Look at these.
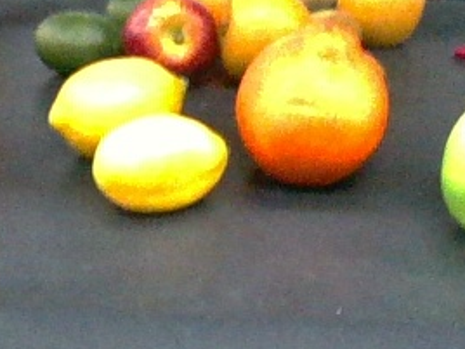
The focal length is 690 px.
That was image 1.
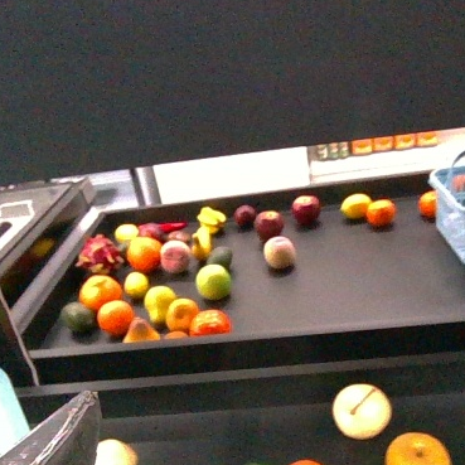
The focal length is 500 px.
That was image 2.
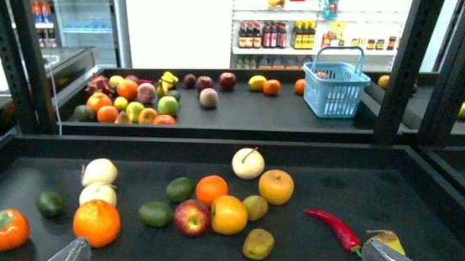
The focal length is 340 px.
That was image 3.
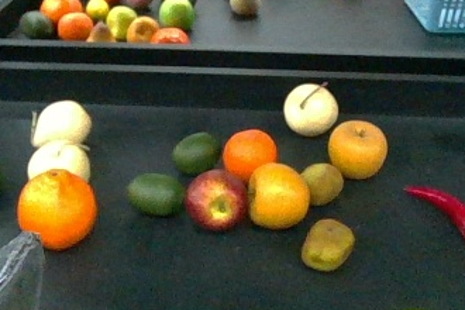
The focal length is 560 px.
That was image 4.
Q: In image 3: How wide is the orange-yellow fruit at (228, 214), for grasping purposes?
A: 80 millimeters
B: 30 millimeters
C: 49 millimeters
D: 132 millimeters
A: A: 80 millimeters
